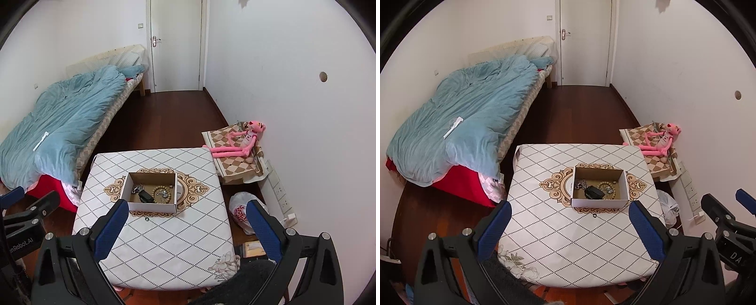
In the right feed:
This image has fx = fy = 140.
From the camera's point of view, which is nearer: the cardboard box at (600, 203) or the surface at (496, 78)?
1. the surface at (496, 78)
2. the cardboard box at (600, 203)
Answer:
2
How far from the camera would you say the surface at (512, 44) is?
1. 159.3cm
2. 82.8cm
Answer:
1
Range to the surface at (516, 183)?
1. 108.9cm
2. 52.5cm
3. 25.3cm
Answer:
2
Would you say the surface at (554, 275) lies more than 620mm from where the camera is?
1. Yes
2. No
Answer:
2
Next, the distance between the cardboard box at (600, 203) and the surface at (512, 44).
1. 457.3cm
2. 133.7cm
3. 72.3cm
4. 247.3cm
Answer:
4
